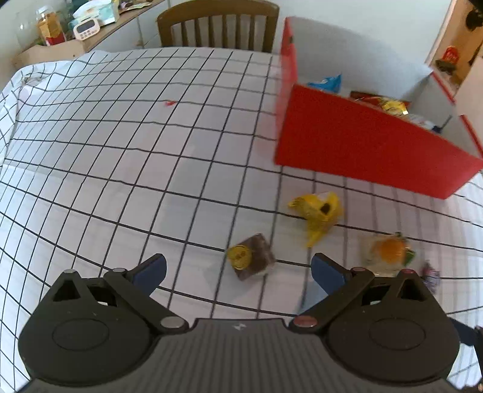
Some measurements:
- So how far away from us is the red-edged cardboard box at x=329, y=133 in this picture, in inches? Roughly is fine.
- 7 in
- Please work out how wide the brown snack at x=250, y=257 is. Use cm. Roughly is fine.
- 3 cm
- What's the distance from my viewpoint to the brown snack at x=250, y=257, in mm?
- 175 mm
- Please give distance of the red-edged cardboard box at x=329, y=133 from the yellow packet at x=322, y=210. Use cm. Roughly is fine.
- 7 cm
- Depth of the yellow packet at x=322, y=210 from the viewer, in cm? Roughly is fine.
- 18 cm
